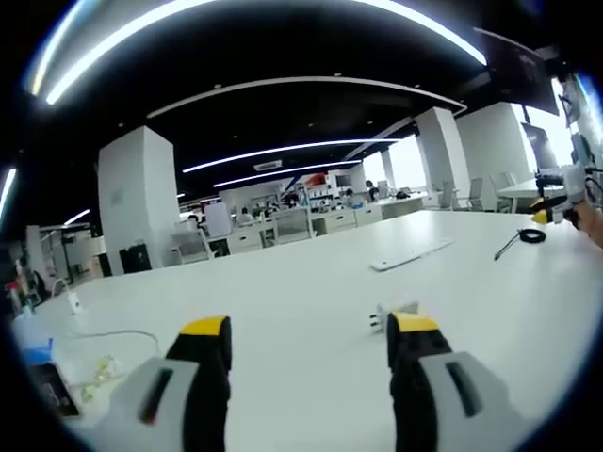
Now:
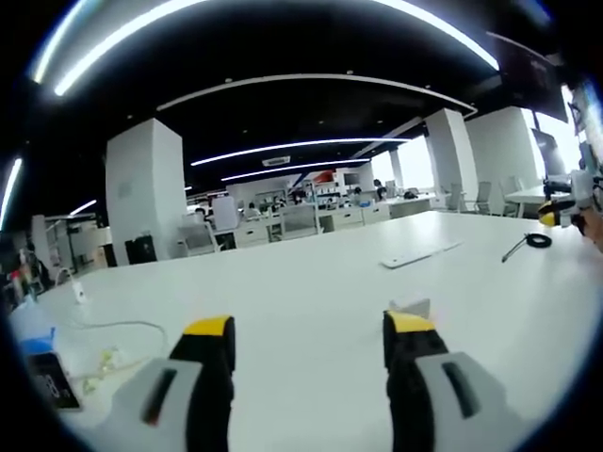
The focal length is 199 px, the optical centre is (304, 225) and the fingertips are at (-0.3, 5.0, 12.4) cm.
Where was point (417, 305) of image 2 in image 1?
[407, 307]
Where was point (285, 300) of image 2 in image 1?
[276, 306]
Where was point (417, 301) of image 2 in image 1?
[407, 304]
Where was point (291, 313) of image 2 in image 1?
[283, 318]
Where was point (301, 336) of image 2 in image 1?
[293, 341]
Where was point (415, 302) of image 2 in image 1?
[405, 304]
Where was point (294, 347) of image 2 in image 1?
[286, 351]
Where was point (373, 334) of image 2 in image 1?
[366, 337]
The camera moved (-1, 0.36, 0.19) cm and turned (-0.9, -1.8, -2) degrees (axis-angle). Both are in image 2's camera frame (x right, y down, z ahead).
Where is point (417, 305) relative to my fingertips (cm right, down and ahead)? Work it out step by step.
Match in image 1: (407, 307)
Lens distortion: too large to triangulate
Depth by eye ≈ 21.0 cm
Right of the camera ≈ 14.4 cm
Down from the camera ≈ 10.2 cm
Offset = (right, down, depth) − fingertips = (14.4, 10.2, 21.0) − (-0.3, 5.0, 12.4) = (14.7, 5.2, 8.6) cm
Is that point where the fingertips would close? no
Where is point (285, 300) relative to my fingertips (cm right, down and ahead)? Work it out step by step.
Match in image 1: (276, 306)
Lens distortion: small
Corrected for the turn = (276, 306) rotated by (0.9, 1.8, 2) degrees = (280, 301)
Disparity in x = 280 − 285 = -5 px, too small to triangulate
Depth by eye ≈ 35.9 cm
Right of the camera ≈ -3.7 cm
Down from the camera ≈ 14.4 cm
Offset = (right, down, depth) − fingertips = (-3.7, 14.4, 35.9) − (-0.3, 5.0, 12.4) = (-3.4, 9.4, 23.5) cm
Is that point where the fingertips would close? no
